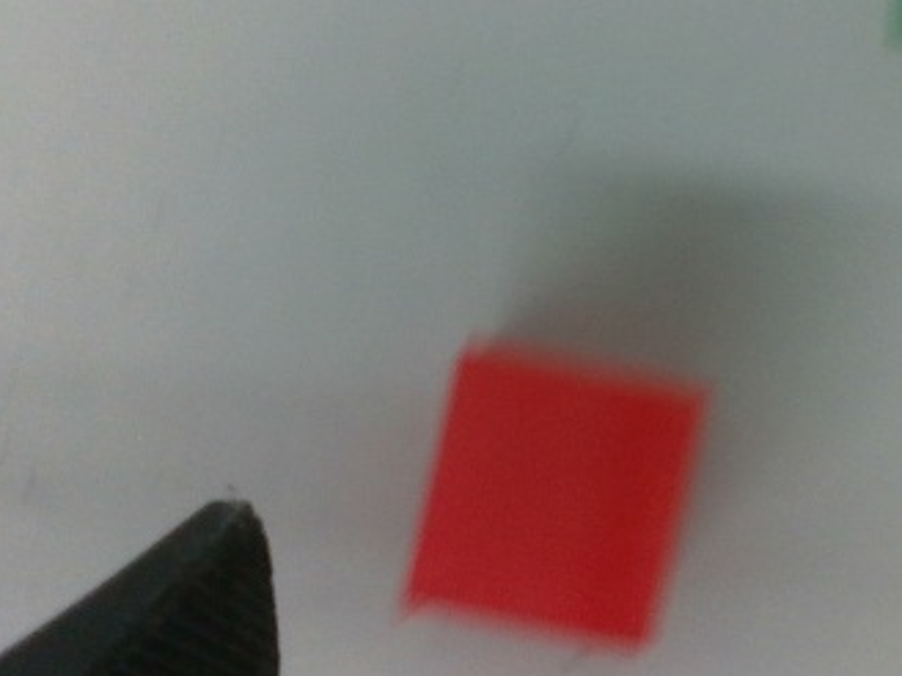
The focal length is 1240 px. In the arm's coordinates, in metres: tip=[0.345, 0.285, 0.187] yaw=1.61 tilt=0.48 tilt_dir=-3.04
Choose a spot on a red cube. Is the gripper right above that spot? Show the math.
Red cube: pixel (545, 545)
Going straight down, the gripper lands at: (637, 522)
Offset right in the image: about -0.017 m
Offset up in the image: about -0.004 m
Image right, in the arm's axes = (cos(yaw), sin(yaw)) = (cos(1.61), sin(1.61)) = (-0.039, 0.999)
Image up, in the arm's axes = (-sin(yaw), cos(yaw)) = (-0.999, -0.039)
Move = offset right * image right + offset up * image up = -0.017 * (-0.039, 0.999) + (-0.004) * (-0.999, -0.039) = (0.005, -0.017) m
New position = tip + move = (0.345, 0.285) + (0.005, -0.017) = (0.350, 0.268) m
Length of the move = sqrt(0.005^2 + (-0.017)^2) = 0.018 m
Lined up (within 0.02 m)? 0.018 < 0.02, so yes
